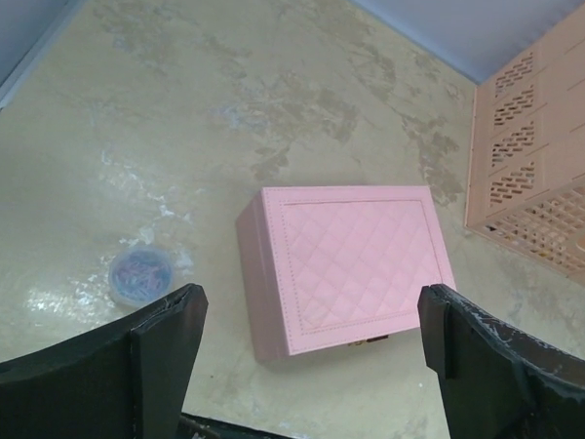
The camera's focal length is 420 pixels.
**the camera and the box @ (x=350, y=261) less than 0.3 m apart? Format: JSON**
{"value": false}

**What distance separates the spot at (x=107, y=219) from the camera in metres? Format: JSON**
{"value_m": 0.479}

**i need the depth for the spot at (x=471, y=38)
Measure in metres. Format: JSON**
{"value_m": 0.765}

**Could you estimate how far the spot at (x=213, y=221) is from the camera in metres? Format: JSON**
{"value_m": 0.521}

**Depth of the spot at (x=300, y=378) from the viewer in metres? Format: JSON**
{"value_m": 0.497}

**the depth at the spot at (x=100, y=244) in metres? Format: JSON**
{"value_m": 0.469}

